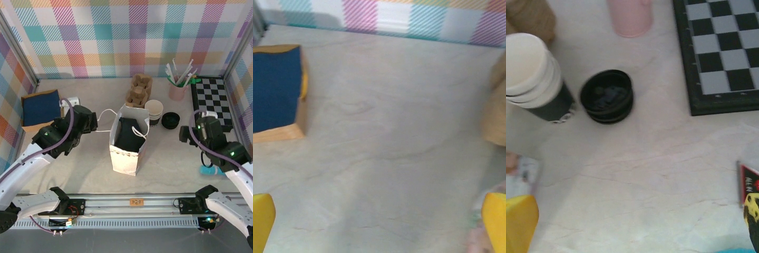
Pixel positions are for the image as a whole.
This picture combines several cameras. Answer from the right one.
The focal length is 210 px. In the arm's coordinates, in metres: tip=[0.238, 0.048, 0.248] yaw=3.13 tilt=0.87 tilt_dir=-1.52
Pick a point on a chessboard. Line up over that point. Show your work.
Chessboard: pixel (745, 48)
Going straight down, the gripper lands at: (653, 214)
Offset right in the picture ≈ 0.170 m
Offset up in the picture ≈ 0.257 m
Picture right, in the arm's axes = (cos(yaw), sin(yaw)) = (cos(3.13), sin(3.13)) = (-1.000, 0.012)
Picture up, in the arm's axes = (-sin(yaw), cos(yaw)) = (-0.012, -1.000)
Move = offset right × picture right + offset up × picture up = 0.170 × (-1.000, 0.012) + 0.257 × (-0.012, -1.000) = (-0.173, -0.255) m
Goal = tip + move = (0.238, 0.048) + (-0.173, -0.255) = (0.065, -0.207) m
Length of the move = √((-0.173)² + (-0.255)²) = 0.308 m
Lined up already (within 0.02 m)? 0.308 ≥ 0.02, so no
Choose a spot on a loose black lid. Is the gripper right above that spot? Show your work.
Loose black lid: pixel (607, 96)
Going straight down, the gripper lands at: (653, 214)
Offset right in the picture ≈ -0.069 m
Offset up in the picture ≈ 0.185 m
Picture right, in the arm's axes = (cos(yaw), sin(yaw)) = (cos(3.13), sin(3.13)) = (-1.000, 0.012)
Picture up, in the arm's axes = (-sin(yaw), cos(yaw)) = (-0.012, -1.000)
Move = offset right × picture right + offset up × picture up = -0.069 × (-1.000, 0.012) + 0.185 × (-0.012, -1.000) = (0.067, -0.186) m
Goal = tip + move = (0.238, 0.048) + (0.067, -0.186) = (0.305, -0.138) m
Length of the move = √(0.067² + (-0.186)²) = 0.198 m
Lined up (within 0.02 m)? 0.198 ≥ 0.02, so no
